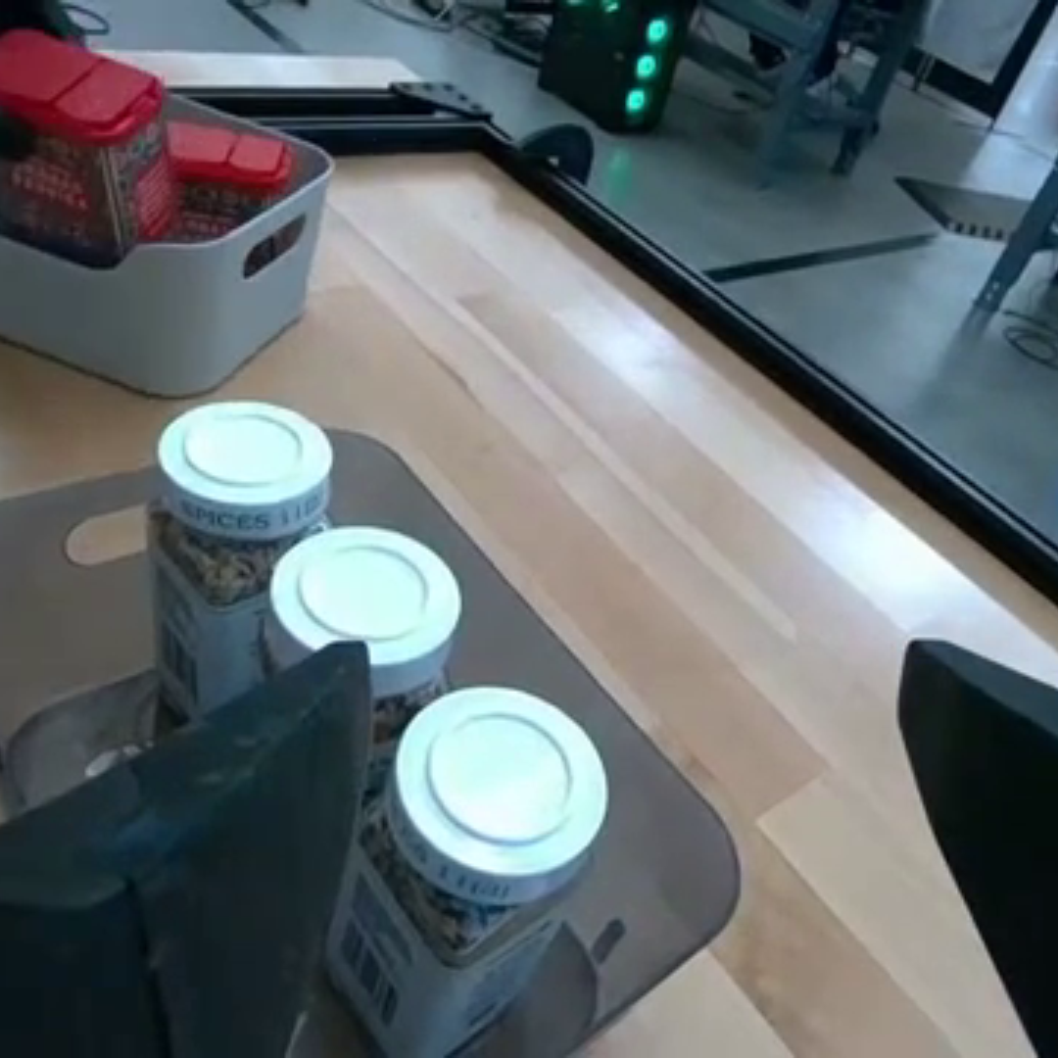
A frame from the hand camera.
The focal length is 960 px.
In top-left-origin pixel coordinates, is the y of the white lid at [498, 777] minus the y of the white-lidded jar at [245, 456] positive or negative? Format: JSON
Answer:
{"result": "positive"}
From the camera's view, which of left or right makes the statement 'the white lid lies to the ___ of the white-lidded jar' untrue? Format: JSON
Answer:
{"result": "left"}
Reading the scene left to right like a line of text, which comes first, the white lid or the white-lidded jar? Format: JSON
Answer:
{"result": "the white-lidded jar"}
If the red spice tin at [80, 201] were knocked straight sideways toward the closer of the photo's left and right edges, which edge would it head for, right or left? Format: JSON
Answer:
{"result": "left"}
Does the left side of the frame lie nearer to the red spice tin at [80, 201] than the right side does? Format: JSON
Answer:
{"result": "yes"}
